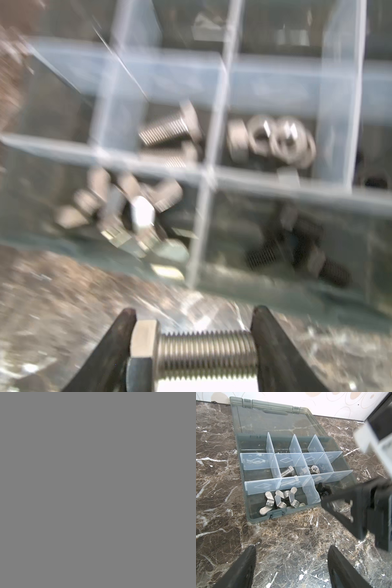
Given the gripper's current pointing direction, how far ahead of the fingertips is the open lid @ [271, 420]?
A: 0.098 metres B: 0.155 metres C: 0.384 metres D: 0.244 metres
C
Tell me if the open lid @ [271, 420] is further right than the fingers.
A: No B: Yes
A
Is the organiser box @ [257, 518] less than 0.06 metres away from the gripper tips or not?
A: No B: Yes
A
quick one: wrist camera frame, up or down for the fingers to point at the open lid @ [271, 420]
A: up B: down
A
